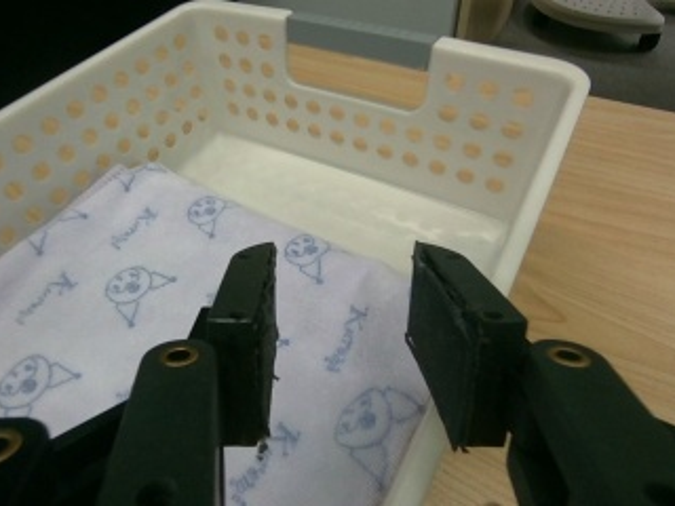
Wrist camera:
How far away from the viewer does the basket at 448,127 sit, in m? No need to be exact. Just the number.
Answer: 0.22
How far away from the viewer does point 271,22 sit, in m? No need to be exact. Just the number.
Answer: 0.23
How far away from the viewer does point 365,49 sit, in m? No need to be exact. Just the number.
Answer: 0.22
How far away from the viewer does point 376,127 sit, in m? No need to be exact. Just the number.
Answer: 0.24
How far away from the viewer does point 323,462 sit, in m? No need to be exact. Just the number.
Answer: 0.13
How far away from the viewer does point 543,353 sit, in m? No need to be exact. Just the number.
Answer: 0.07
